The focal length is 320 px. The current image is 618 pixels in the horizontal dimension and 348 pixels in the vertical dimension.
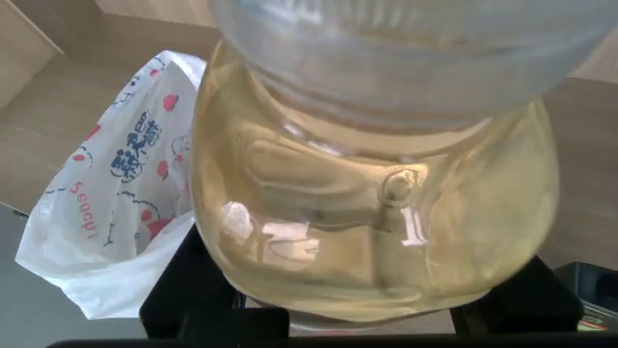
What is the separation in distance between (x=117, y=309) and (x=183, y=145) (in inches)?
9.37

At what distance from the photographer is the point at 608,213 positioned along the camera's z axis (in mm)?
382

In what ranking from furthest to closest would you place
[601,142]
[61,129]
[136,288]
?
[61,129]
[601,142]
[136,288]

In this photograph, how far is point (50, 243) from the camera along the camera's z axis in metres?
0.336

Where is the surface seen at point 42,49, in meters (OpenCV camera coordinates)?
(-0.570, -0.261, 0.665)

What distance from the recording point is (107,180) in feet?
1.303

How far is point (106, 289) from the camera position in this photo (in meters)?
0.334

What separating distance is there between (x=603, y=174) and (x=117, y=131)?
0.641 m

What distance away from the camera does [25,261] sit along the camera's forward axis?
1.037 ft

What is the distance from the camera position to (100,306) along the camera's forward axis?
351 mm

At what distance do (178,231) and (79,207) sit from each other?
0.124 metres

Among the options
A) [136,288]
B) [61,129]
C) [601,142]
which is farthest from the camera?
[61,129]

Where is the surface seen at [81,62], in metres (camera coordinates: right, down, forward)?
(-0.496, -0.240, 0.680)

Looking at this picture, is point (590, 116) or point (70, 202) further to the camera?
point (590, 116)

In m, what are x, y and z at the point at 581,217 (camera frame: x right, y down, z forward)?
(0.338, 0.057, 0.384)

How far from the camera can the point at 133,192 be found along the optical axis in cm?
42.4

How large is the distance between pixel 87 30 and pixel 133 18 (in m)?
0.107

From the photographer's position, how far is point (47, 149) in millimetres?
556

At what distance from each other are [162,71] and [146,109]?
2.36 inches

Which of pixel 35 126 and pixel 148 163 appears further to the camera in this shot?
pixel 35 126

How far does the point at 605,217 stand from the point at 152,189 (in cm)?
58.7

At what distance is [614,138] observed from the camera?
42.9cm

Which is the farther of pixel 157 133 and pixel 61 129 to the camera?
pixel 61 129
